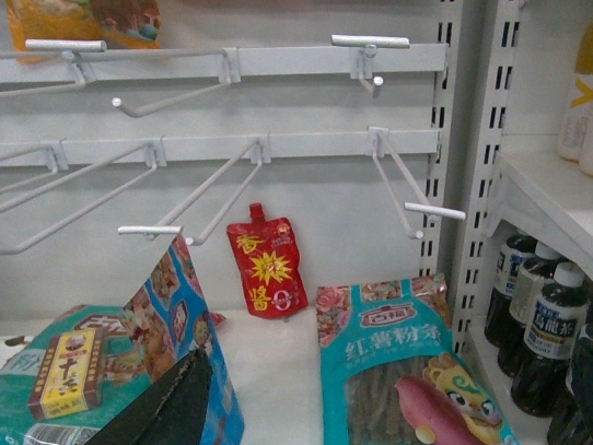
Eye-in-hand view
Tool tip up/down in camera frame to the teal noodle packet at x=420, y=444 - down
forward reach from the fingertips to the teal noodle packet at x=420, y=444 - 19.9 cm
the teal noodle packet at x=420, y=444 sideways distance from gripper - right by 6.1 cm
